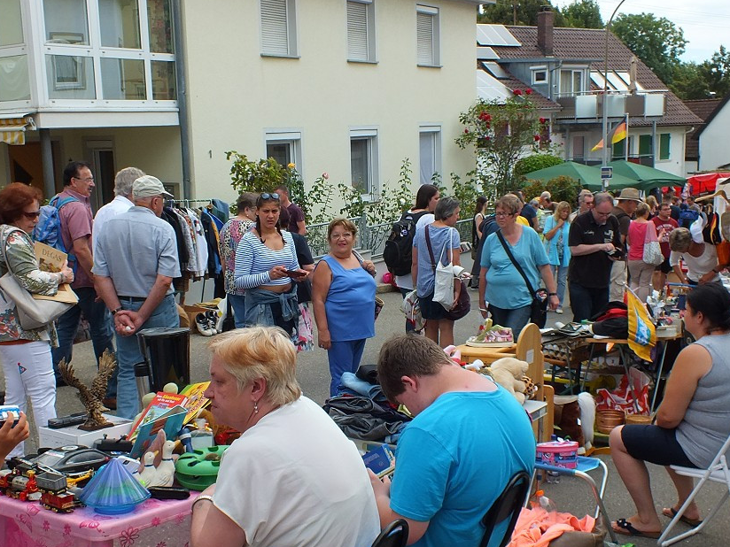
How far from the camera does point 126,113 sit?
39.7 ft

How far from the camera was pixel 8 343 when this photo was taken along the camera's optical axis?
486cm

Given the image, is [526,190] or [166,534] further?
[526,190]

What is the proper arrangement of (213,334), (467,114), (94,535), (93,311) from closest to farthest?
(94,535), (93,311), (213,334), (467,114)

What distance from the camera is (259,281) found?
6236 millimetres

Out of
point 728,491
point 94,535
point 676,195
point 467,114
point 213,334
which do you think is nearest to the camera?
point 94,535

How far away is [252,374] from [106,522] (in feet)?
2.59

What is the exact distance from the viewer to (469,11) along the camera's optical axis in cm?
1922

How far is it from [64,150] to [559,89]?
1173 inches

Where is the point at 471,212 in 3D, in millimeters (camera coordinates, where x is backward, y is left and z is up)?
(-17345, -2232, 1268)

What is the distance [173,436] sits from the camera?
11.6ft

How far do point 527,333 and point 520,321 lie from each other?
178cm

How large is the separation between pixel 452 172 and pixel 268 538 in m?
17.1

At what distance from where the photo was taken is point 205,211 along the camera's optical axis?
33.7ft

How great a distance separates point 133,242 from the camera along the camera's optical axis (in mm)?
5602

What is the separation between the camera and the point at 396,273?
8140 millimetres

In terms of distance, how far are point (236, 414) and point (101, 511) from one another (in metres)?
0.70

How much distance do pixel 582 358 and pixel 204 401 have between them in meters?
3.98

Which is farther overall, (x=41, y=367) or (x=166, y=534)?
(x=41, y=367)

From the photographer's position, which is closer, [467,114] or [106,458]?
[106,458]

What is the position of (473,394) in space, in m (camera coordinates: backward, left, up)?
(-3.07, -0.40, -0.45)

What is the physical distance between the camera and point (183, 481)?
3211 mm

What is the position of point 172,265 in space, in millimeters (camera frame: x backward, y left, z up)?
(-5668, 1336, 58)
